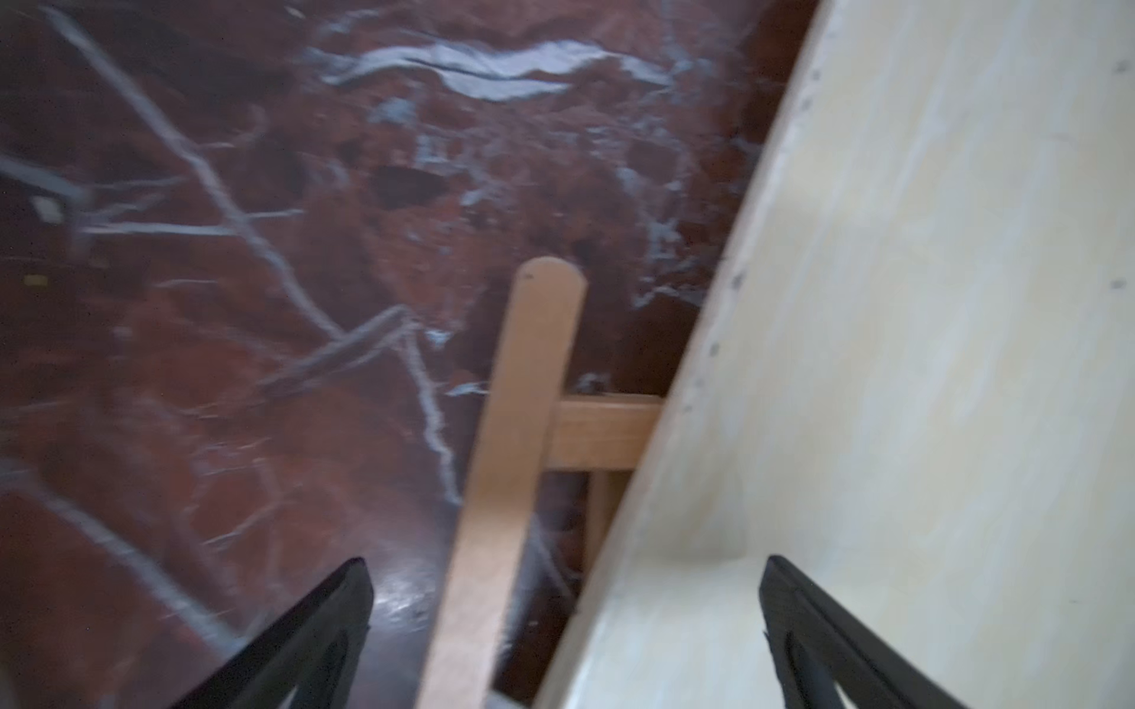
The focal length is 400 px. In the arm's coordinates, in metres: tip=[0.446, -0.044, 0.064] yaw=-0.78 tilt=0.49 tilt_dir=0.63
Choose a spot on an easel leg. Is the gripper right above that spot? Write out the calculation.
Easel leg: at (510, 459)
Going straight down, the gripper lands at: (553, 501)
Error right in the image ≈ -0.013 m
Error up in the image ≈ 0.023 m
Image right, in the arm's axes = (cos(yaw), sin(yaw)) = (cos(-0.78), sin(-0.78)) = (0.711, -0.703)
Image up, in the arm's axes = (-sin(yaw), cos(yaw)) = (0.703, 0.711)
Move = error right × image right + error up × image up = -0.013 × (0.711, -0.703) + 0.023 × (0.703, 0.711) = (0.007, 0.025) m
Target = tip + move = (0.446, -0.044) + (0.007, 0.025) = (0.453, -0.019) m
Distance to move = √(0.007² + 0.025²) = 0.026 m
Lined up (within 0.02 m)? 0.026 ≥ 0.02, so no
